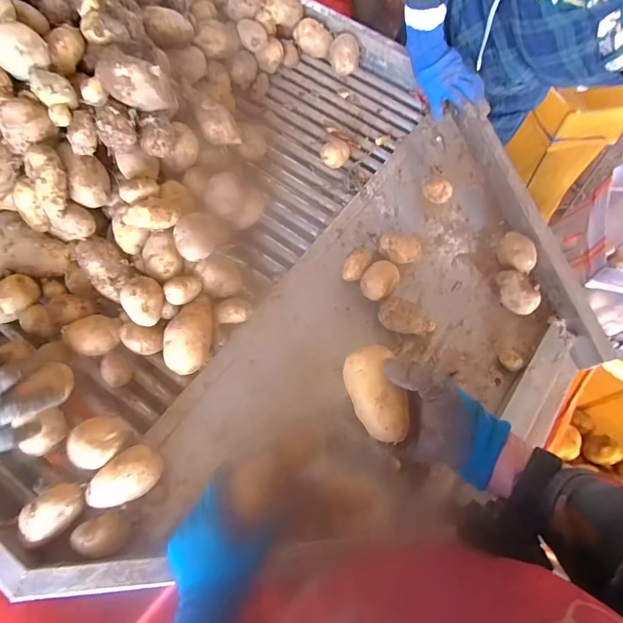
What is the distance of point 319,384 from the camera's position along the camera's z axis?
0.55 meters

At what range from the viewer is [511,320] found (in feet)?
1.98

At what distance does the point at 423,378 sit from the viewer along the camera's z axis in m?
0.36

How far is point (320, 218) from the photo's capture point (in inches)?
26.16

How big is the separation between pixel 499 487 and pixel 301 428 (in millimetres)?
257

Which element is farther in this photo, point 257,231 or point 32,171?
point 257,231

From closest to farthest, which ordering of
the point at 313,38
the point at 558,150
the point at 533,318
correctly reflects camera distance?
the point at 533,318
the point at 313,38
the point at 558,150

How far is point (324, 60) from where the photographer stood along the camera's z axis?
808 mm

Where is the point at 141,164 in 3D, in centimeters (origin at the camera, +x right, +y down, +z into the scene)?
(-24.2, -21.0, 56.3)

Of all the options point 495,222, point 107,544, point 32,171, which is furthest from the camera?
point 495,222

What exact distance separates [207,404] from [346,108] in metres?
0.61

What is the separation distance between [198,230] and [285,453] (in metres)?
0.32

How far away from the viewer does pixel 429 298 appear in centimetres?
61.7

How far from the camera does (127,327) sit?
525 millimetres

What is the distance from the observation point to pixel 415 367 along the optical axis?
1.197 feet

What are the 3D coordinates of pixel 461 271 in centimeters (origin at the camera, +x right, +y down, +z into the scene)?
(24.3, -6.4, 64.0)

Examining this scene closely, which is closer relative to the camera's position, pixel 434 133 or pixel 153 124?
pixel 153 124

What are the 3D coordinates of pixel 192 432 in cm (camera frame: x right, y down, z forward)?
(-15.7, 15.9, 51.9)

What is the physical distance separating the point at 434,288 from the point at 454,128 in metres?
0.33

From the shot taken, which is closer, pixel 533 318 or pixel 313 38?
pixel 533 318

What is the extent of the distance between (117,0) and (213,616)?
775 mm

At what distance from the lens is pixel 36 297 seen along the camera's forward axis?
1.830 ft

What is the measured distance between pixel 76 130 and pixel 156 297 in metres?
0.24
